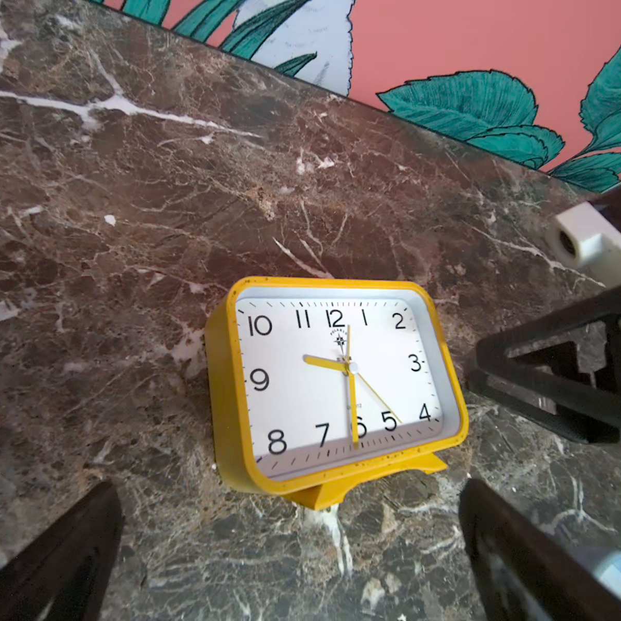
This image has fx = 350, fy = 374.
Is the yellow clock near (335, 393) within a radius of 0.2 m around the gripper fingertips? yes
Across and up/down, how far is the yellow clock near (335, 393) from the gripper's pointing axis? right 0.027 m and down 0.041 m
